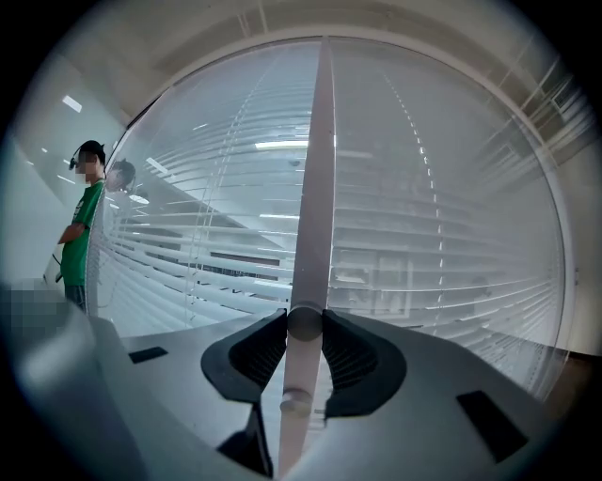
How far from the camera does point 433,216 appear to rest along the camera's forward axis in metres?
0.134

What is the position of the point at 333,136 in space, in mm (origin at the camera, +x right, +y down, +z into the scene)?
(35, -114, 134)

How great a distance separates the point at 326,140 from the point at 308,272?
13.9 centimetres

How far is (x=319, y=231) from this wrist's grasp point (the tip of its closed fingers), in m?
0.067

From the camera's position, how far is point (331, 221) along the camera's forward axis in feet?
0.417

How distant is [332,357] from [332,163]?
17.3cm

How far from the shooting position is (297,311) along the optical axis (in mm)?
108

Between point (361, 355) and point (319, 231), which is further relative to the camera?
point (319, 231)

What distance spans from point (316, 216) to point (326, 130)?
0.344 ft

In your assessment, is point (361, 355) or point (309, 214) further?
point (309, 214)

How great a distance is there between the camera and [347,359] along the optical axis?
7.1 cm

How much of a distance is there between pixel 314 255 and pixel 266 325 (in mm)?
68

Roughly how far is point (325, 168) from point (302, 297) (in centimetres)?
12.2

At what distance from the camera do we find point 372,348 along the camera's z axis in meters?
0.053

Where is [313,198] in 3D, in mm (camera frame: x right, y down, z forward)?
(11, -38, 130)

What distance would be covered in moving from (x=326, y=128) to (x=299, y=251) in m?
0.142

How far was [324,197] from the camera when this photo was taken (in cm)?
12.9

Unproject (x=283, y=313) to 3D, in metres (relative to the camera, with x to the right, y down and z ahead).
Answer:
(-0.014, 0.058, 0.104)

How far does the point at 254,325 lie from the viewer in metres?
0.081

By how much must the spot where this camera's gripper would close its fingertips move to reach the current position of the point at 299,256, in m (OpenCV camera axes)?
(0.005, -0.038, 0.017)

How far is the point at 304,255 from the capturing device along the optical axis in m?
0.123

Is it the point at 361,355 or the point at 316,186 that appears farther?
the point at 316,186

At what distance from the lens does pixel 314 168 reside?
13.0 cm
